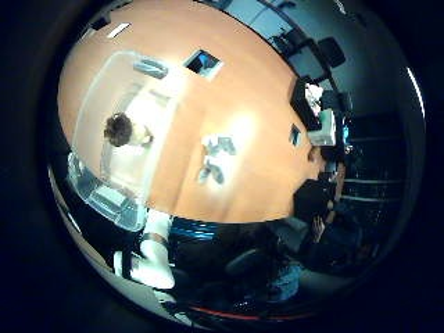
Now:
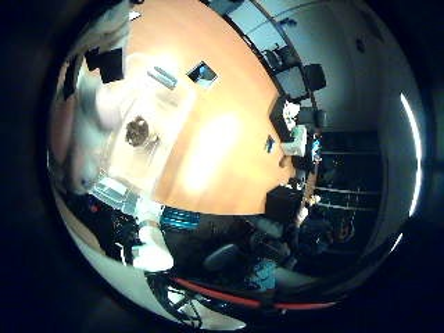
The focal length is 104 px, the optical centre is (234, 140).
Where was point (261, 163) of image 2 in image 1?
[286, 157]
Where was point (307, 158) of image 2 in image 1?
[338, 148]
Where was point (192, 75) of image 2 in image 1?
[190, 65]
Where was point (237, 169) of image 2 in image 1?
[258, 168]
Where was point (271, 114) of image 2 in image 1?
[292, 100]
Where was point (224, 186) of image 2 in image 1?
[242, 189]
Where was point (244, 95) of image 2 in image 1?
[256, 79]
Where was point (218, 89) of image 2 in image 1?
[223, 77]
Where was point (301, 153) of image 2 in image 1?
[332, 141]
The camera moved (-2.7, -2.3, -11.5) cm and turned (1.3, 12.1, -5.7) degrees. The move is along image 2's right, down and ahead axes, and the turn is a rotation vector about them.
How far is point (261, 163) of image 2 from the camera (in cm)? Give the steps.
Match in image 1: (286, 157)
Lens distortion: small
With the camera's turn undone = (286, 157) rotated by (-1.3, -12.1, 5.7) degrees = (259, 162)
Shift in x = 259 - 261 = -2 px, too small to triangulate
Estimated depth: about 85.2 cm
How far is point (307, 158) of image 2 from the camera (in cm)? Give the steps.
Match in image 1: (338, 148)
Lens distortion: too large to triangulate
Estimated depth: about 106.1 cm
